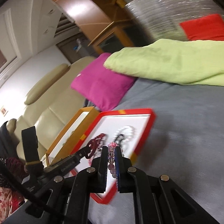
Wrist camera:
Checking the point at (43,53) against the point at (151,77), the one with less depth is the point at (151,77).
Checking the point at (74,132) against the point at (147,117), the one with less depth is the point at (147,117).
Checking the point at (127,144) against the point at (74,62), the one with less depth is the point at (127,144).
